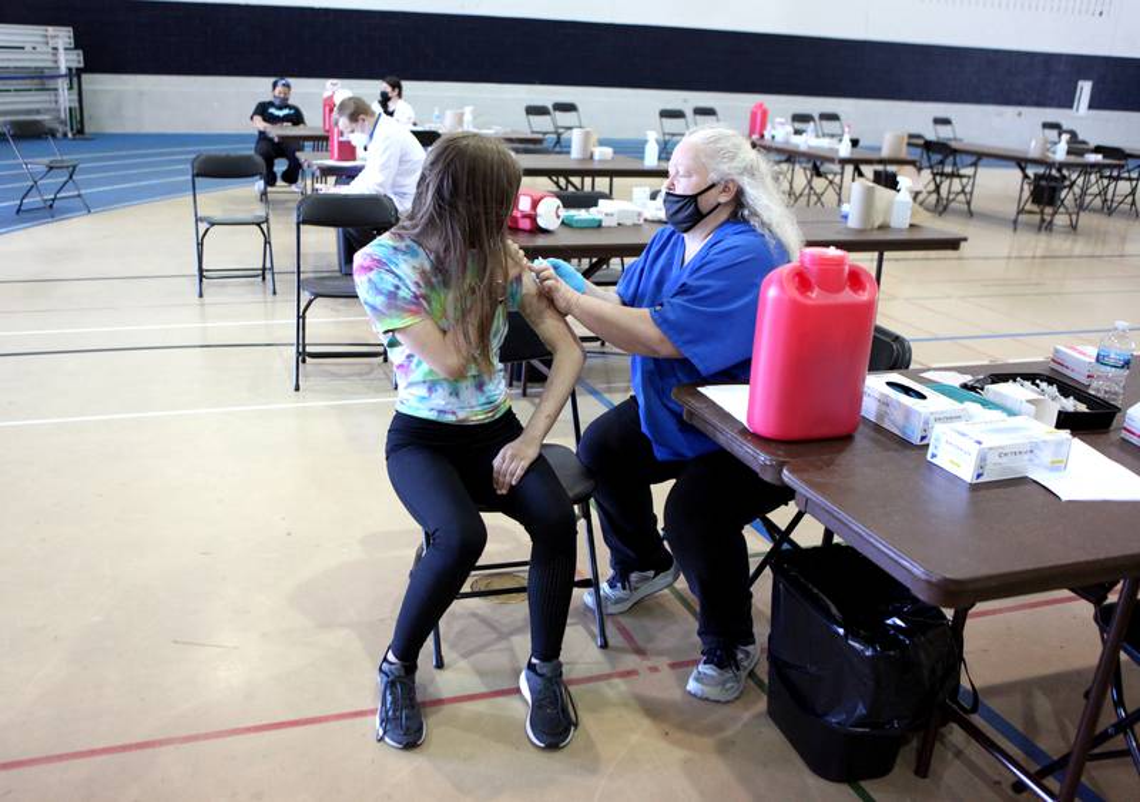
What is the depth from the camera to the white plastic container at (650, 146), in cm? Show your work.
Edges: (653, 130), (650, 167)
Real span across the line of sight ≈ 29.8 cm
Apparent span = √((653 - 650)² + (167 - 130)²) = 37 px
Focal length ≈ 960 px
Distance = focal length × real span / apparent span = 960 × 29.8 / 37 = 773.2 cm
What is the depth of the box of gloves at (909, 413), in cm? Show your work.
Edges: (867, 376), (960, 420)
Real span across the line of sight ≈ 22.3 cm
Apparent span = √((960 - 867)² + (420 - 376)²) = 103 px
Distance = focal length × real span / apparent span = 960 × 22.3 / 103 = 207.8 cm
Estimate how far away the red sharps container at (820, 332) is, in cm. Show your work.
Edges: (824, 247), (801, 441)
Real span across the line of sight ≈ 39.5 cm
Apparent span = √((824 - 801)² + (441 - 247)²) = 195 px
Distance = focal length × real span / apparent span = 960 × 39.5 / 195 = 194.5 cm
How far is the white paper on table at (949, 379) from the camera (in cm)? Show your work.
Edges: (923, 372), (969, 382)
Real span across the line of sight ≈ 11.8 cm
Apparent span = √((969 - 923)² + (382 - 372)²) = 47 px
Distance = focal length × real span / apparent span = 960 × 11.8 / 47 = 241.0 cm
